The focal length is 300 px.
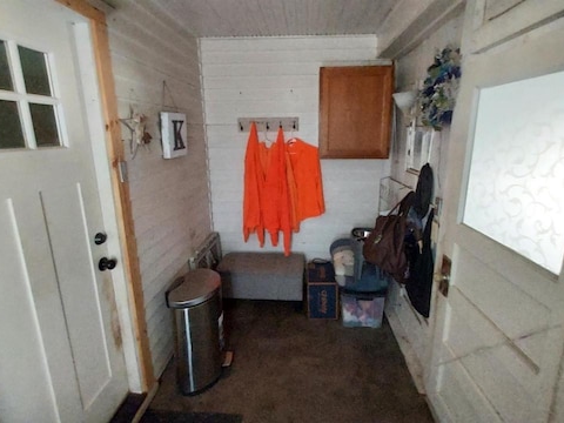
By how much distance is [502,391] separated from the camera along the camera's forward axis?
1123mm

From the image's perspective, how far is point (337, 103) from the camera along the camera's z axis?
2500 millimetres

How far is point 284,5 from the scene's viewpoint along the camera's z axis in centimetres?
205

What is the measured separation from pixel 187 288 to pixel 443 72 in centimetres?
189

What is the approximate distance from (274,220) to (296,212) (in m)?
0.24

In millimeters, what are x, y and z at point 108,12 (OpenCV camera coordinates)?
(-868, -1001, 1542)

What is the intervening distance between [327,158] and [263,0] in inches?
49.0

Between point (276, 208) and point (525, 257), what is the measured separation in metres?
2.09

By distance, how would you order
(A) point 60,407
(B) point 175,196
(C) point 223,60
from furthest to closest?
(C) point 223,60
(B) point 175,196
(A) point 60,407

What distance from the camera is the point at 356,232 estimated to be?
8.95 ft

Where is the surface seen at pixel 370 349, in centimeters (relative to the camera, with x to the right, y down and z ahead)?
(68, 105, 231)

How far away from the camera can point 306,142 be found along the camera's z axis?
2.90 m

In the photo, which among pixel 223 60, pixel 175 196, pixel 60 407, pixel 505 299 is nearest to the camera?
pixel 505 299

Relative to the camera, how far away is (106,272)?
5.41 ft

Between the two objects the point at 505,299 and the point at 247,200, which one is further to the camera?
the point at 247,200

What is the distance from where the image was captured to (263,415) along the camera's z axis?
5.86 ft

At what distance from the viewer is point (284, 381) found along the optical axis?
2029 millimetres

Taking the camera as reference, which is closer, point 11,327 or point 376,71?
point 11,327

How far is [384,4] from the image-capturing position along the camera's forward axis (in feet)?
6.65

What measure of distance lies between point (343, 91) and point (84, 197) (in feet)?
6.50

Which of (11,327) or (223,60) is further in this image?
(223,60)

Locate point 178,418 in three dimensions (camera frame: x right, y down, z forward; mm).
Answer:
(-596, 1193, 1761)

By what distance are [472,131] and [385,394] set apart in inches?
63.8
